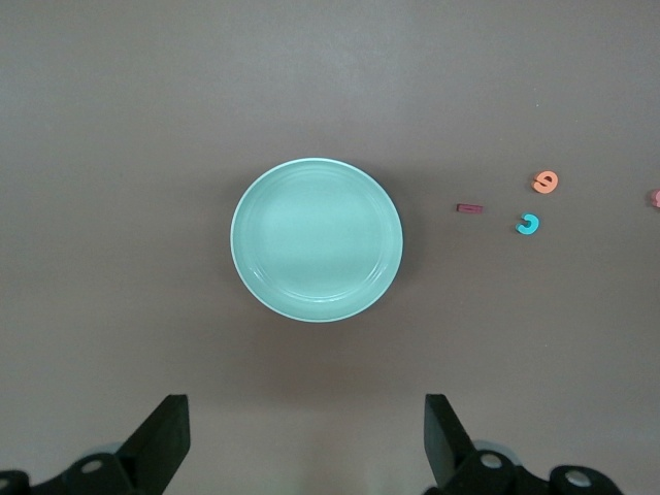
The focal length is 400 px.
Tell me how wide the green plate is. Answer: Around 19.5 cm.
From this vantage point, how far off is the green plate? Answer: Around 47.6 cm.
